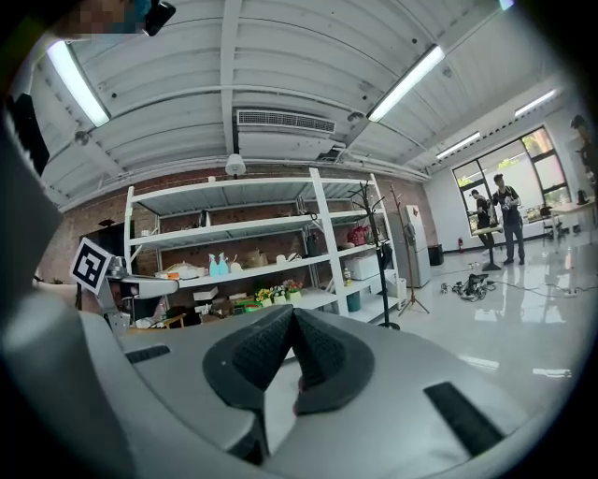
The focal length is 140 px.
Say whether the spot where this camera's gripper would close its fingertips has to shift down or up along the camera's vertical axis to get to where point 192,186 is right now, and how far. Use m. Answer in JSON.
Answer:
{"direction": "up", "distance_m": 0.525}

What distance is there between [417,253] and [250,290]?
274.2 cm

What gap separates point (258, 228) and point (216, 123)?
150.6 cm

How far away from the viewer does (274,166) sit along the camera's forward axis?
6.750 ft

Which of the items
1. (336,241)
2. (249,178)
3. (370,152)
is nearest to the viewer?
(249,178)

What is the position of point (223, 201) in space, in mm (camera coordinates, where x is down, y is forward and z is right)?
(-447, 1561, -876)

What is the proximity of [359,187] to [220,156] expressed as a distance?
6.716ft

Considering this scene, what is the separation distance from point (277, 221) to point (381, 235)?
55.54 inches

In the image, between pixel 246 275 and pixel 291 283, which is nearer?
pixel 246 275

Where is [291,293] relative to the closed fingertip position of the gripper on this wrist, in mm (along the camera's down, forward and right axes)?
(531, 1346, -42)

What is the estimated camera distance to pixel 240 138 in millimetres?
1429

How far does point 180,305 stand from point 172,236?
985 millimetres

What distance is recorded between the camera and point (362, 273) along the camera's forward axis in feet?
5.147

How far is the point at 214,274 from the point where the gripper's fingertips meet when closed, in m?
1.235

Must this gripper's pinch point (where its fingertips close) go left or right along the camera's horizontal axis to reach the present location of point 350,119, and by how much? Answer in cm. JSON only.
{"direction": "right", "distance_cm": 64.5}

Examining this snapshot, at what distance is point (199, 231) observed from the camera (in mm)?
1034

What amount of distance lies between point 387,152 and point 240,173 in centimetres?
320.6

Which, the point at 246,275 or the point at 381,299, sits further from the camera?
the point at 381,299

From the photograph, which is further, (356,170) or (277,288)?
(356,170)

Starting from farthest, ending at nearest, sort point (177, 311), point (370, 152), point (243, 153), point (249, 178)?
1. point (370, 152)
2. point (249, 178)
3. point (243, 153)
4. point (177, 311)

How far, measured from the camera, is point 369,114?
1237mm

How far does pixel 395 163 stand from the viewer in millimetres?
2972

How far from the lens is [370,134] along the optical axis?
2.046m

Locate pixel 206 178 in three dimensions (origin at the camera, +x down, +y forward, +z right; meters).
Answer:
(-0.860, 1.716, -1.285)

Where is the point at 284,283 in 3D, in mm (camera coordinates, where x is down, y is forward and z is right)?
(507, 1572, -139)

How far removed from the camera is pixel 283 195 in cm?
176.9

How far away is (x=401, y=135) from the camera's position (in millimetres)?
2032
